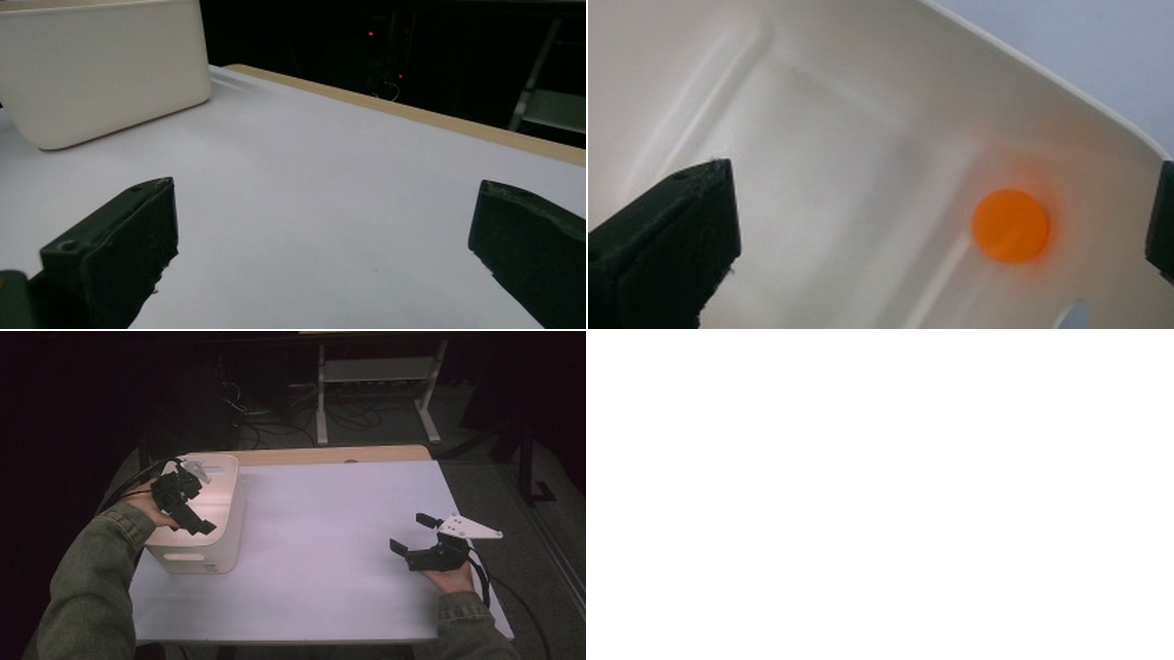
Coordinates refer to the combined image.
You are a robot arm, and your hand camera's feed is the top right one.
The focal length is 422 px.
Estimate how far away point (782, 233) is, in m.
0.264
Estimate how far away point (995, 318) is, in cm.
25.0
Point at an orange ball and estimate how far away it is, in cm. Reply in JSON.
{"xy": [1012, 227], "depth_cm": 24.7}
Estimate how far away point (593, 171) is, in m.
0.248
